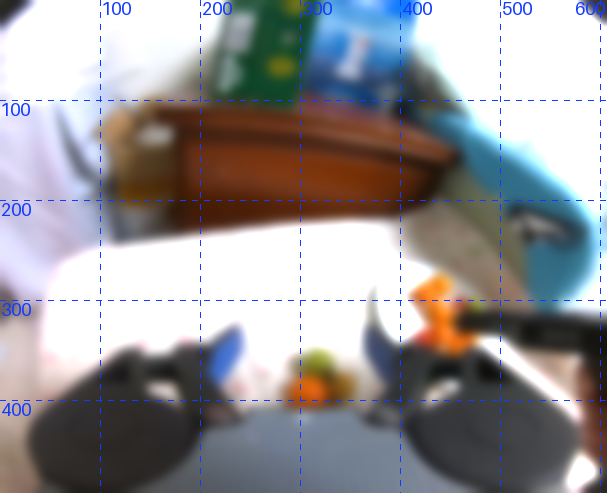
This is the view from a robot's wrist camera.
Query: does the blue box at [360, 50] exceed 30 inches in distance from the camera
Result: no
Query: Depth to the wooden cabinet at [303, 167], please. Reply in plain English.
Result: Looks like 16.1 inches.
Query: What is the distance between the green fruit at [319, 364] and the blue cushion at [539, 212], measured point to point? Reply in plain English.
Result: Looks like 14.2 inches.
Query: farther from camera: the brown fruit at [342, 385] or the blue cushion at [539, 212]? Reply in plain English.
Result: The blue cushion, it's more distant.
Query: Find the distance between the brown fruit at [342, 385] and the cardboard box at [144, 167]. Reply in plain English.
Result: I get 19.6 inches.
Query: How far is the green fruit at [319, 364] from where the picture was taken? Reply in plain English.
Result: It's 9.6 inches away.
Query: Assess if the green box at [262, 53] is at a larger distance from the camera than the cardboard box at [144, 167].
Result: no
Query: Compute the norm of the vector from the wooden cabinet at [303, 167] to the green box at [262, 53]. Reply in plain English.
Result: Just about 7.2 inches.
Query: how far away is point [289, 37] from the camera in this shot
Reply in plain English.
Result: 10.4 inches or so.
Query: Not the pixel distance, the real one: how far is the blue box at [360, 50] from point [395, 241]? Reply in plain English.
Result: Somewhere around 16.5 inches.
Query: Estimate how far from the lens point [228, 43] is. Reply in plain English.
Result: Close to 10.1 inches.
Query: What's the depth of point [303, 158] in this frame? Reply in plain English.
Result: 15.7 inches, roughly.
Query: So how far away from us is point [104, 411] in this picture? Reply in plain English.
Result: I'd say 2.0 inches.
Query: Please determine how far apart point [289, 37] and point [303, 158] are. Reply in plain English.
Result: They're about 7.1 inches apart.
